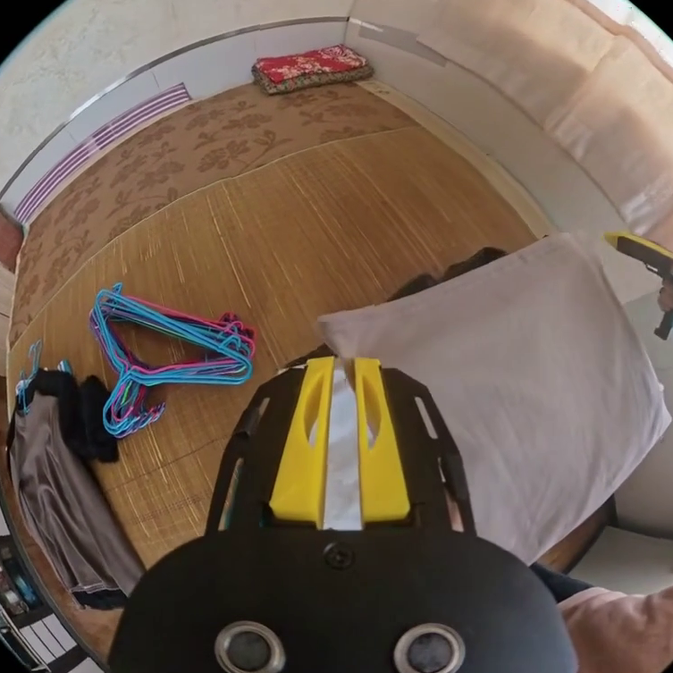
sensor-to-point at <458, 150> distance: 567 mm
the point at <211, 336> z-depth: 320 mm
depth reading for the point at <426, 138>: 581 mm
depth to the point at <233, 286>: 412 mm
the point at <233, 207> z-depth: 469 mm
